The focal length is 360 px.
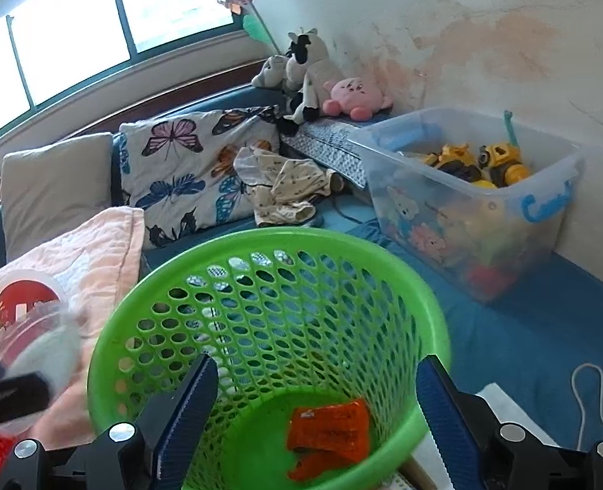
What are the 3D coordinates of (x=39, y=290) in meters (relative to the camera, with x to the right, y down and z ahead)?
(-0.249, 0.038, 0.271)

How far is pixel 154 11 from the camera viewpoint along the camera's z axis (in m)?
1.654

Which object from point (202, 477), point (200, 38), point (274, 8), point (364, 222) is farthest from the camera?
point (200, 38)

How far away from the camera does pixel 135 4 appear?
1583 millimetres

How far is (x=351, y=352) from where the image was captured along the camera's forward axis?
37.6 centimetres

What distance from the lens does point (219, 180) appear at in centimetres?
114.3

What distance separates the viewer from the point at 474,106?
0.744 metres

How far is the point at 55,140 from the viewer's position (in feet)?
5.222

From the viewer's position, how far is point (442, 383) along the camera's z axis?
9.3 cm

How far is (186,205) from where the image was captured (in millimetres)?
1120

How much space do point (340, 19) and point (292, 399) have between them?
118.7cm

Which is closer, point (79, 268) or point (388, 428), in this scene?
point (388, 428)

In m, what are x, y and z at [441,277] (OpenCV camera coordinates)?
(0.278, 0.062, 0.673)

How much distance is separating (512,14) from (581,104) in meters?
0.228

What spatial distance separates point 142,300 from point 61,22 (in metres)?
2.186

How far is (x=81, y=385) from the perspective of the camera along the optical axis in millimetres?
238

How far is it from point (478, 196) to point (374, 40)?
30.41 inches

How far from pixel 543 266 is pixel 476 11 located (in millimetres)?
575

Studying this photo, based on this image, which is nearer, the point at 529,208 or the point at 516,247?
the point at 529,208

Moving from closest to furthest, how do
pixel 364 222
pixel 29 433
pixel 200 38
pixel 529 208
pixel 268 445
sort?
1. pixel 29 433
2. pixel 268 445
3. pixel 529 208
4. pixel 364 222
5. pixel 200 38

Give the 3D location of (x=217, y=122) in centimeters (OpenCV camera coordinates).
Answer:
(-30.1, -43.9, 120.0)

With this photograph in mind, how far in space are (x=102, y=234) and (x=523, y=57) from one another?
0.840 metres
